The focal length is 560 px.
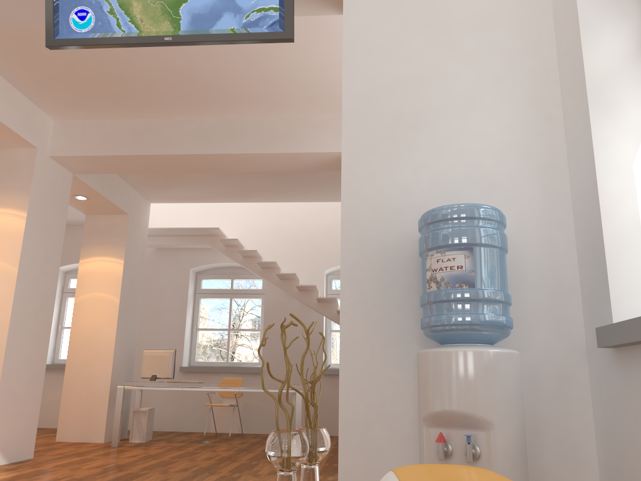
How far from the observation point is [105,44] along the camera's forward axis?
10.0ft

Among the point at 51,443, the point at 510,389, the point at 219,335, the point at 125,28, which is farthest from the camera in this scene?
the point at 219,335

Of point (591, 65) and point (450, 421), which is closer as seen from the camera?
point (450, 421)

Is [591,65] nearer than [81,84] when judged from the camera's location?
Yes

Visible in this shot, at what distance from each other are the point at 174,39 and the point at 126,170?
11.1ft

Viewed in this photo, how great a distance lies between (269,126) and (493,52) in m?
3.06

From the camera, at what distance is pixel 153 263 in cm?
952

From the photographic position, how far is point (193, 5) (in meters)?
3.02

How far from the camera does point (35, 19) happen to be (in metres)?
3.57

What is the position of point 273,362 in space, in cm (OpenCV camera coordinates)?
(-75, 196, 893)

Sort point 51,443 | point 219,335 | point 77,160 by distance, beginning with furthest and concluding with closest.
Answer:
1. point 219,335
2. point 51,443
3. point 77,160

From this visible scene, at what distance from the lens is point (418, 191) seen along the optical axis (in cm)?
277

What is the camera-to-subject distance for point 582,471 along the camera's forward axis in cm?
239

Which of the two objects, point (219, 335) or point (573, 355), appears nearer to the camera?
point (573, 355)

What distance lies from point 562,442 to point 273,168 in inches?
166

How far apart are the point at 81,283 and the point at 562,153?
657cm

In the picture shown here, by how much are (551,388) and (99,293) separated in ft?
20.9

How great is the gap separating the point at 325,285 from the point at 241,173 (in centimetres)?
290

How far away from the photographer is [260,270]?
340 inches

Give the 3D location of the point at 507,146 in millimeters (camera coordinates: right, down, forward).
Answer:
(940, -474, 2792)

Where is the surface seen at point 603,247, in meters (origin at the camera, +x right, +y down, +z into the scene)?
(1.19, 0.03, 2.34)

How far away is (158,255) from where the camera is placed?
9.54 m

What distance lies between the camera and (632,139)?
7.98ft
